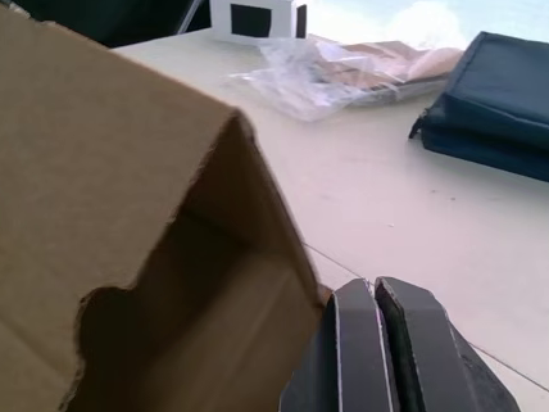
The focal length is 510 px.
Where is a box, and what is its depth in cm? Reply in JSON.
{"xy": [252, 7], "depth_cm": 64.5}
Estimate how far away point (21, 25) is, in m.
0.126
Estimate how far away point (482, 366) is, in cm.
7.1
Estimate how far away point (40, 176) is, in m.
0.111
